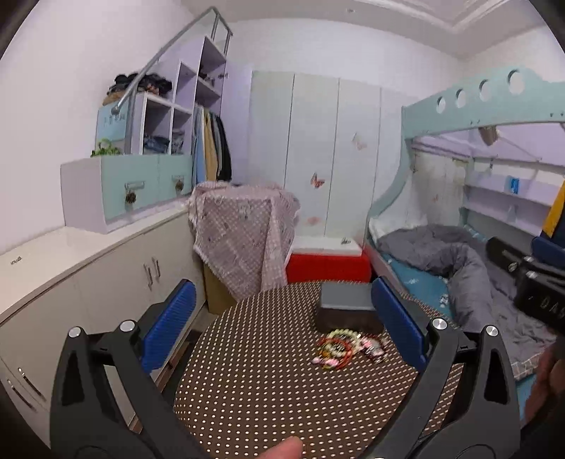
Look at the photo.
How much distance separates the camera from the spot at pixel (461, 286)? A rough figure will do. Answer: roughly 0.7 m
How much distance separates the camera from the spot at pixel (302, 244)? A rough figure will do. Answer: roughly 1.7 m
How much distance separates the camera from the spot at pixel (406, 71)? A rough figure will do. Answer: roughly 1.5 m
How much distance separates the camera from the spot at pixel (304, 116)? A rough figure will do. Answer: roughly 1.7 m
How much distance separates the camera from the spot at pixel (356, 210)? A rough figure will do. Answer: roughly 1.9 m
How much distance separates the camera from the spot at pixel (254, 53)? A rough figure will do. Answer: roughly 1.6 m
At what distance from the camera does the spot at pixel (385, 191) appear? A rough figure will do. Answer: roughly 1.8 m
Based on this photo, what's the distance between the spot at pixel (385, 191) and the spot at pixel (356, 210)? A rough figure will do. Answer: roughly 0.3 m
